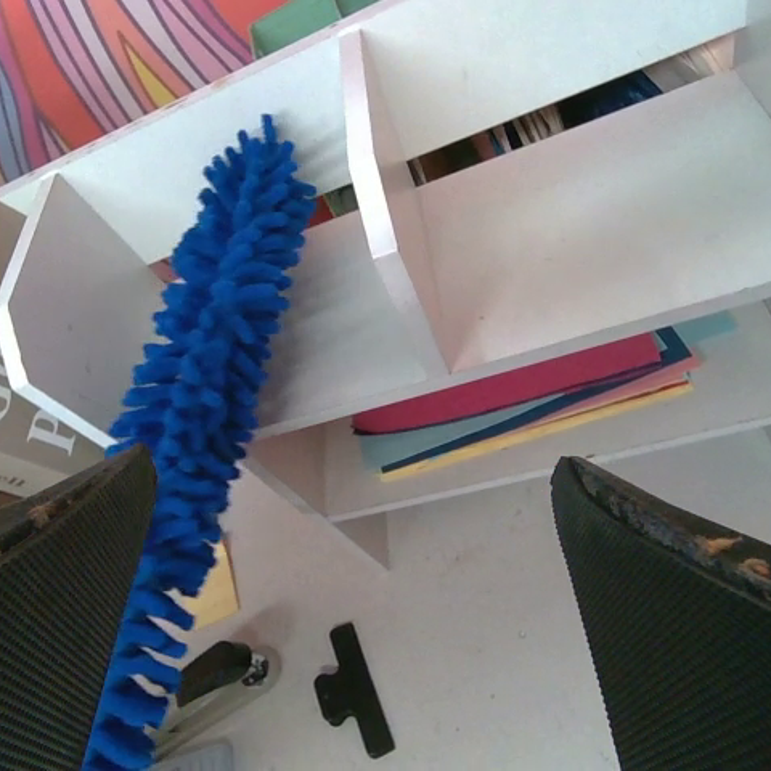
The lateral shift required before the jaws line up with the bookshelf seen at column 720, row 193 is 175 millimeters right.
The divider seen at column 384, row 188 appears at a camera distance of 252 millimeters.
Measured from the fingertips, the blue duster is 144 millimeters away.
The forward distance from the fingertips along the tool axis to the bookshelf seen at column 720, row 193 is 189 millimeters.
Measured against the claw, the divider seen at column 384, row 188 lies right.
